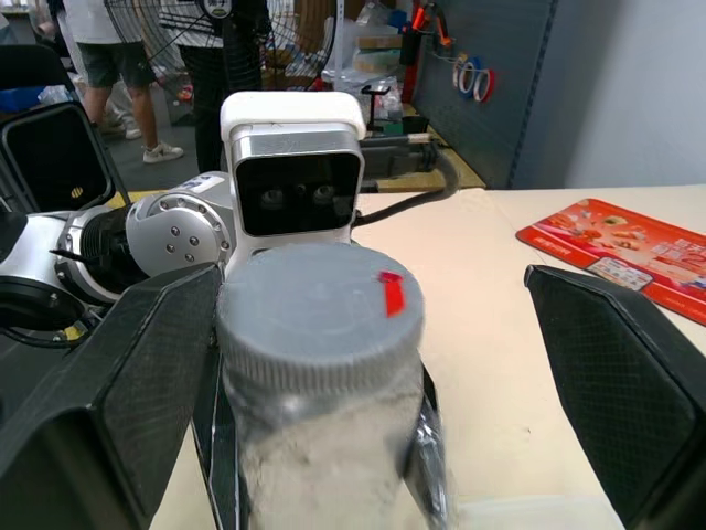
1. Point to the lid. (Use "none" if it's out of view.)
(317, 316)
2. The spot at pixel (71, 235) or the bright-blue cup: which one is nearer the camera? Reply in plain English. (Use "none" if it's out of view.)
none
